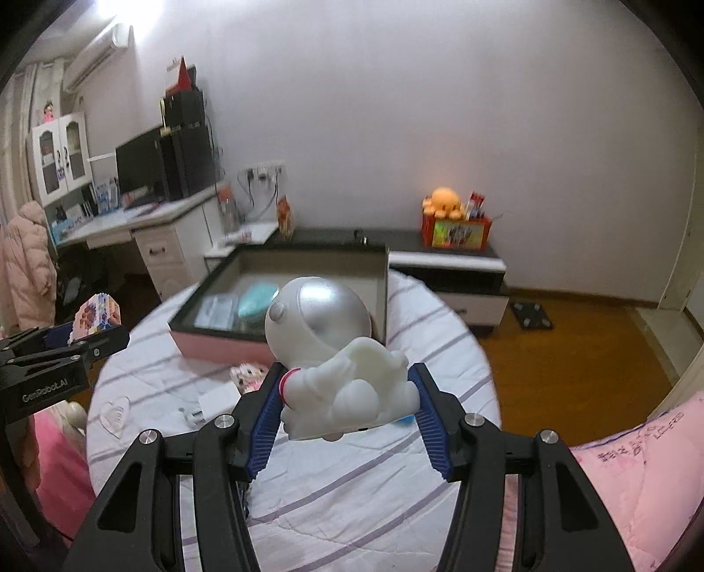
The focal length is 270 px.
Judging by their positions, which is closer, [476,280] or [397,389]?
[397,389]

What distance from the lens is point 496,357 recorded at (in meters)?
1.176

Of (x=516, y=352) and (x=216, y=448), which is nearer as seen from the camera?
(x=216, y=448)

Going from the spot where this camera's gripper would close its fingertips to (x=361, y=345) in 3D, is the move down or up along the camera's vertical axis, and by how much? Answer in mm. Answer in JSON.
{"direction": "up", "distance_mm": 21}

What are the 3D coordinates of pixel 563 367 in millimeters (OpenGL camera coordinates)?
(1143, -349, -1063)

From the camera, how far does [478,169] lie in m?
1.178

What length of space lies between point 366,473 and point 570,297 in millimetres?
2106

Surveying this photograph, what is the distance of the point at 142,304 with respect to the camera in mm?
1658

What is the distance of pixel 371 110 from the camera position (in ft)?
3.547

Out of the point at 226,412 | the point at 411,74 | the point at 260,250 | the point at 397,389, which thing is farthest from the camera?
the point at 411,74

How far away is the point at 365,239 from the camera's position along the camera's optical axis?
1263 mm

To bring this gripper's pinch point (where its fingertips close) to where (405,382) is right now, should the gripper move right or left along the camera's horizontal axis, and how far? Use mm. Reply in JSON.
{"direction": "right", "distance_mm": 21}

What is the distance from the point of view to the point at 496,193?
1.236 meters

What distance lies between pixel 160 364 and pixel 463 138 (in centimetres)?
147.4

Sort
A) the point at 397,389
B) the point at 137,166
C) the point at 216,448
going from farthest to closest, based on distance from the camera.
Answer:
the point at 137,166 → the point at 397,389 → the point at 216,448

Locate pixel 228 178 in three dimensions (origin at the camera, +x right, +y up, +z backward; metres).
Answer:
(-0.688, 0.713, -1.352)

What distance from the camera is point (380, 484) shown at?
0.198 m

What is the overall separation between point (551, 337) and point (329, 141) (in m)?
1.642

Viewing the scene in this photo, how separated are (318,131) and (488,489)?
1452 millimetres

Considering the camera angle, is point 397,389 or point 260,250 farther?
point 260,250

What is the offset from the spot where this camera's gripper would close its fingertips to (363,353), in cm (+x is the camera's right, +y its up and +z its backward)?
(0.5, 1.8, 3.6)

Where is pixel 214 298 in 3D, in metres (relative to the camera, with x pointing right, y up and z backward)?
(-0.199, 0.005, -0.377)

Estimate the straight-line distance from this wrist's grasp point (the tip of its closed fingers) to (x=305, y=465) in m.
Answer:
0.150

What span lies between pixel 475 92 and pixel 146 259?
72.76 inches

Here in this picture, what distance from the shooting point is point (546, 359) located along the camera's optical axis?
3.678 feet

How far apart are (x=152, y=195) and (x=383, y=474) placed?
1.846m

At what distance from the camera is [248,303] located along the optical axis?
1.192 ft
